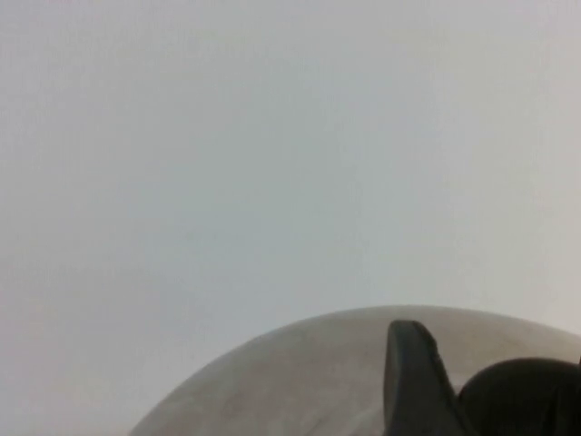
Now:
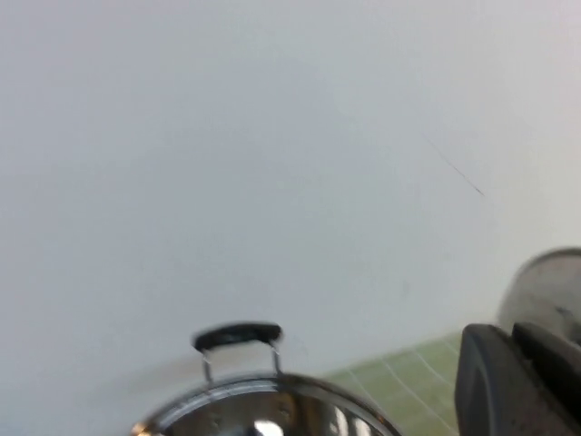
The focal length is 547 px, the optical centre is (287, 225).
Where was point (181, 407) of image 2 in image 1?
out of view
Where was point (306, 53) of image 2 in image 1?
[370, 85]
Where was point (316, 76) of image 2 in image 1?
[373, 125]
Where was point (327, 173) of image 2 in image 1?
[353, 269]
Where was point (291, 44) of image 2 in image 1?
[356, 64]
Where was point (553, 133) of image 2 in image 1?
out of view
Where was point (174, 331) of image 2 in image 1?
out of view
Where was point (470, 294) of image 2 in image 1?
out of view
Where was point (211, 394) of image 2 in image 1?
out of view
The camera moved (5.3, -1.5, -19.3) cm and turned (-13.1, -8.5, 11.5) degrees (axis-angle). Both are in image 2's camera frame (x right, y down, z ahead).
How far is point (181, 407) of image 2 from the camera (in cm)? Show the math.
In image 1: out of view, so can't triangulate
Depth by eye ≈ 42.3 cm
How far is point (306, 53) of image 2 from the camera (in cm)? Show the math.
In image 1: (370, 85)
Lens distortion: small
Without the rotation = (370, 85) rotated by (13.1, 8.5, -11.5) degrees = (420, -91)
Parallax in y = -91 - 53 = -144 px
Pixels from centre = -91 - 225 = -316 px
Depth = (focal length × move down - pixels from centre × move ahead) / parallax = (547 × (-1.5) - (-316) × (-19.3)) / (-144) = (-820.5 - 6098.8) / (-144) = -6919.3 / (-144) = 48.1 cm
